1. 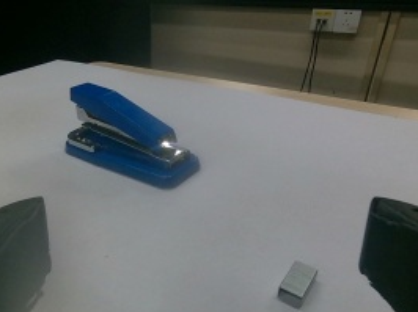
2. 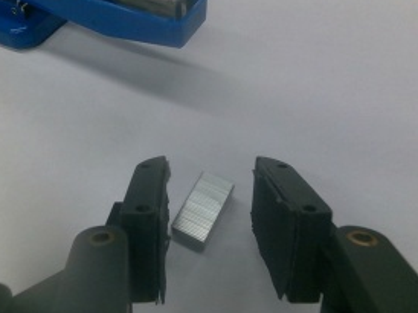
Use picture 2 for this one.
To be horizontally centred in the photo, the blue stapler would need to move right.
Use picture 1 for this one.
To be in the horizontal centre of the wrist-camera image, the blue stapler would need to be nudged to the right.
